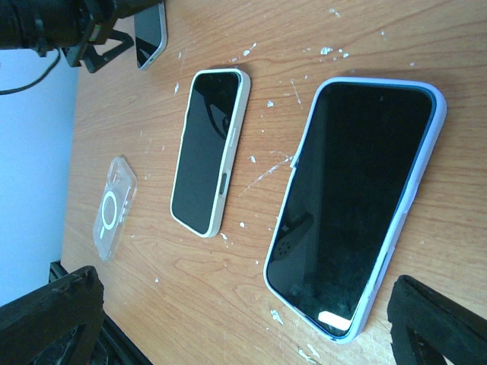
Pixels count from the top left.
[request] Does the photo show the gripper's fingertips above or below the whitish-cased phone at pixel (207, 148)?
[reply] below
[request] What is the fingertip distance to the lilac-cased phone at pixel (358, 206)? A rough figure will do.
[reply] ~0.10 metres
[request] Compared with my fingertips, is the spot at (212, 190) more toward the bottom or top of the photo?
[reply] top
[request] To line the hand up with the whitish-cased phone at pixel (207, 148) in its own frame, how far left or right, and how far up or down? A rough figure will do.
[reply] 0.04 metres to the left, then 0.03 metres down
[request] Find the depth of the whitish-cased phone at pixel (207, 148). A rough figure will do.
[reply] ~0.27 metres
